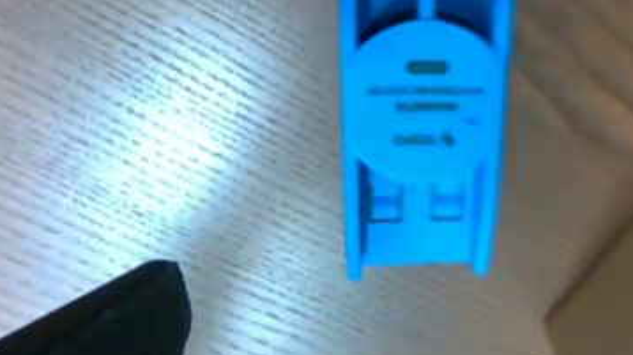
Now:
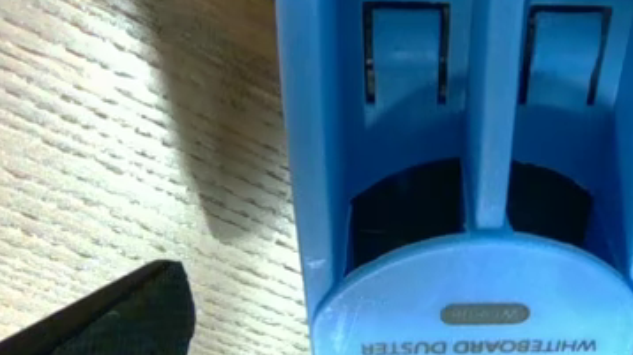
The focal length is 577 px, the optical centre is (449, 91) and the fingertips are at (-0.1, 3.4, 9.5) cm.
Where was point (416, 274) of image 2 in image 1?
[393, 41]
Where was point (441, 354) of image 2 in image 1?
[407, 95]
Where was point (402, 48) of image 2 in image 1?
out of view
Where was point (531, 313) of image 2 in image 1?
[449, 67]
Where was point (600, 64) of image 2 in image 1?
out of view
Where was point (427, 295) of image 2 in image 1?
[399, 55]
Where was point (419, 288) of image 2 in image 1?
[395, 50]
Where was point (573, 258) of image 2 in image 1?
[466, 33]
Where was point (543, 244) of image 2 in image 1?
[452, 24]
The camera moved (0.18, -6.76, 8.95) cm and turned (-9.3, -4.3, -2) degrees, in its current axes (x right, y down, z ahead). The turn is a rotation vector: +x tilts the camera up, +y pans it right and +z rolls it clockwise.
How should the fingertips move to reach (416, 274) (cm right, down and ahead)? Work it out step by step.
Match in image 1: (393, 41)
Lens distortion: small
Corrected for the turn = (393, 41) rotated by (9.3, 4.3, 2) degrees = (439, -56)
Disparity in y = -56 - 274 = -330 px
Pixels from centre = -56 - 91 = -147 px
Depth = (focal length · move down - pixels from centre · move ahead) / disparity = (577 · (-6.76) - (-147) · 8.95) / (-330) = (-3900.52 - (-1315.65)) / (-330) = -2584.87 / (-330) = 7.8 cm
Right of the camera = (x - centre x) · depth / focal length = (416 - 449) · 7.8 / 577 = -0.4 cm
Down from the camera = (y - centre y) · depth / focal length = (274 - 91) · 7.8 / 577 = 2.5 cm
Offset = (right, down, depth) - fingertips = (-0.4, 2.5, 7.8) - (-0.1, 3.4, 9.5) = (-0.3, -0.9, -1.7) cm
Between the fingers? maybe
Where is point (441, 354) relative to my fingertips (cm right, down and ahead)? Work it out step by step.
Match in image 1: (407, 95)
Lens distortion: small
Corrected for the turn = (407, 95) rotated by (9.3, 4.3, 2) degrees = (452, 0)
Disparity in y = 0 - 354 = -354 px
Pixels from centre = 0 - 91 = -91 px
Depth = (focal length · move down - pixels from centre · move ahead) / disparity = (577 · (-6.76) - (-91) · 8.95) / (-354) = (-3900.52 - (-814.45)) / (-354) = -3086.07 / (-354) = 8.7 cm
Right of the camera = (x - centre x) · depth / focal length = (441 - 449) · 8.7 / 577 = -0.1 cm
Down from the camera = (y - centre y) · depth / focal length = (354 - 91) · 8.7 / 577 = 4.0 cm
Offset = (right, down, depth) - fingertips = (-0.1, 4.0, 8.7) - (-0.1, 3.4, 9.5) = (0.0, 0.6, -0.8) cm
Between the fingers? yes
